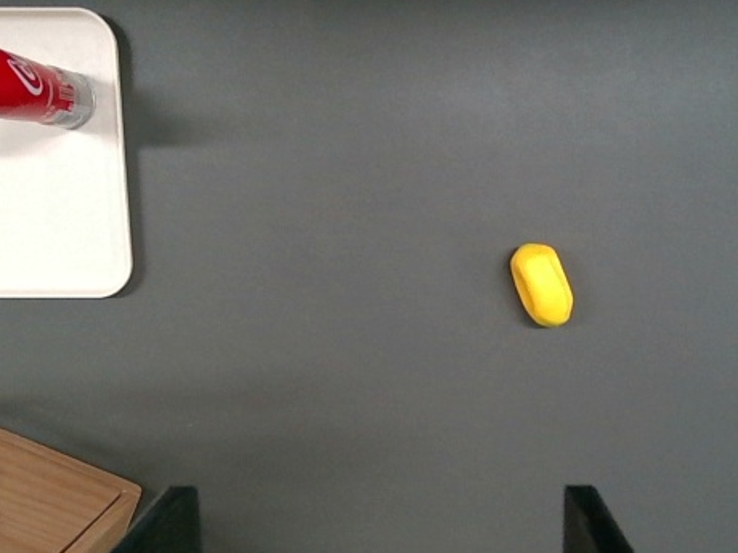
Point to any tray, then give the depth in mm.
(x=7, y=222), 620 mm

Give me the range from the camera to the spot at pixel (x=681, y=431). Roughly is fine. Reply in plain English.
The spot at pixel (x=681, y=431) appears at a camera distance of 610 mm.

